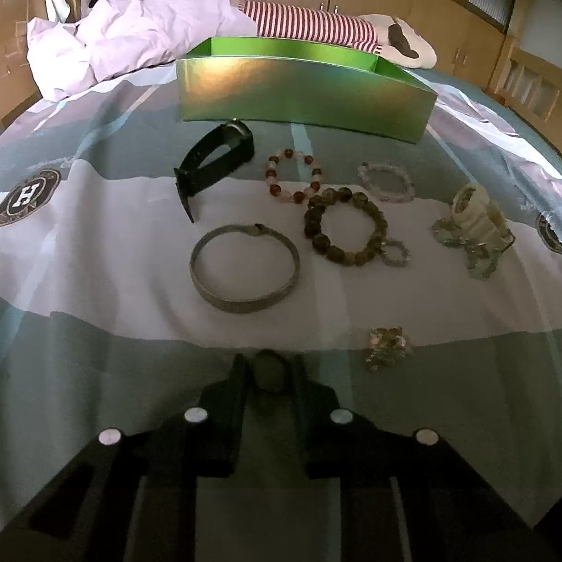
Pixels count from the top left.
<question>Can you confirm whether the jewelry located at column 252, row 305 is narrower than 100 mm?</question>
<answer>yes</answer>
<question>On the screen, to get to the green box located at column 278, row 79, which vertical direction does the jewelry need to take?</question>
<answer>up</answer>
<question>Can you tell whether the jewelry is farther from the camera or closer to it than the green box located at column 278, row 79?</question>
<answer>closer</answer>
